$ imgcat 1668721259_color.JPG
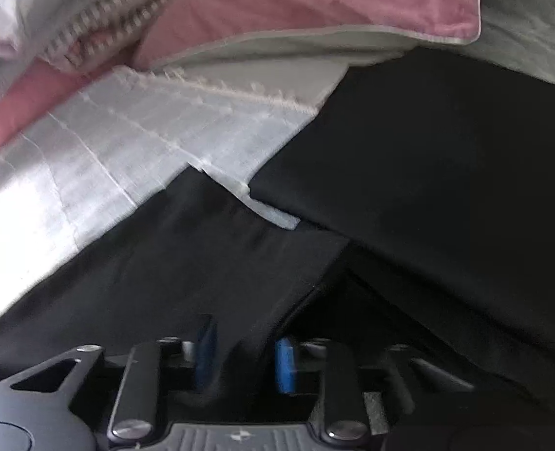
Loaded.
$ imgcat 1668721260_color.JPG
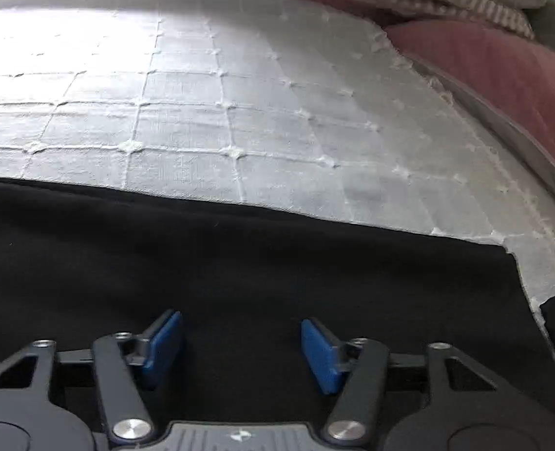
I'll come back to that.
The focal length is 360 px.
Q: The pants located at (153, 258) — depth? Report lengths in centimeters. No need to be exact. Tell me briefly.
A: Estimated at 17 centimeters.
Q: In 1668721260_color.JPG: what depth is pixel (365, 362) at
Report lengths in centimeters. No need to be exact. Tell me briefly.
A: Looks like 8 centimeters.
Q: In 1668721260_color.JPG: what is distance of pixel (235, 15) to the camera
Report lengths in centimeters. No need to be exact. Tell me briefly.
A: It's roughly 50 centimeters from the lens.
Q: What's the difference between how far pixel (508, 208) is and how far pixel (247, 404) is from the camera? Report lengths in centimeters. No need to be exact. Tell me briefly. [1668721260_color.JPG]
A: Pixel (508, 208) is farther by 17 centimeters.
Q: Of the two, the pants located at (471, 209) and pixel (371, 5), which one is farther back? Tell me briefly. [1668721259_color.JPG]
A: Farther: pixel (371, 5)
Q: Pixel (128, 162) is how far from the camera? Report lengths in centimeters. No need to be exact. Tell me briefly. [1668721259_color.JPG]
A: Pixel (128, 162) sits about 37 centimeters away.
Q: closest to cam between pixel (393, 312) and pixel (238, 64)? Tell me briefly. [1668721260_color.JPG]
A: That would be pixel (393, 312).
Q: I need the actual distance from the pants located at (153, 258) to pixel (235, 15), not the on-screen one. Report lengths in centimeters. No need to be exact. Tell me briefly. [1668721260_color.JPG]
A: Close to 48 centimeters.
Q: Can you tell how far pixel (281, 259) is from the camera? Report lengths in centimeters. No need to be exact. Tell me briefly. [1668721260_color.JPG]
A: Estimated at 18 centimeters.
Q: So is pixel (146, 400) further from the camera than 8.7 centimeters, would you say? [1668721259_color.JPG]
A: no
